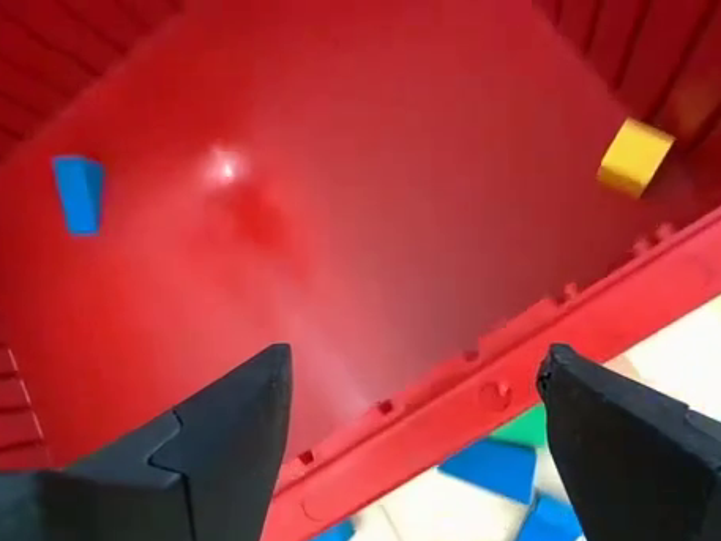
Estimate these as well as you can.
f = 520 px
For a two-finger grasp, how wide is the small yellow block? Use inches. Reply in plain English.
To fit around the small yellow block, the fingers should spread 1.2 inches.
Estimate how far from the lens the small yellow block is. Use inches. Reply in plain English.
The small yellow block is at a depth of 12.1 inches.
